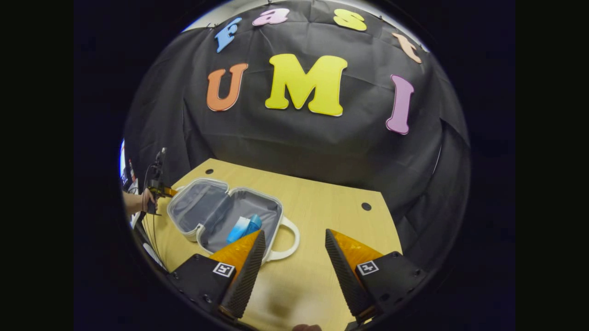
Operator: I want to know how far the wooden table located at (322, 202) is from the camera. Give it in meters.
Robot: 0.593 m.
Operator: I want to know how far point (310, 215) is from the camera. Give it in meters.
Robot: 0.519 m.
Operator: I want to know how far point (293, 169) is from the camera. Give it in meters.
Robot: 0.773 m.
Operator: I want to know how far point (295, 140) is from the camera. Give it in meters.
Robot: 0.690 m.
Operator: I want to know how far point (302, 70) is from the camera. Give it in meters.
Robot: 0.523 m.
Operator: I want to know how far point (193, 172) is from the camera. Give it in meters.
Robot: 0.657 m.
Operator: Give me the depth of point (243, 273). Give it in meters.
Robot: Around 0.067 m.
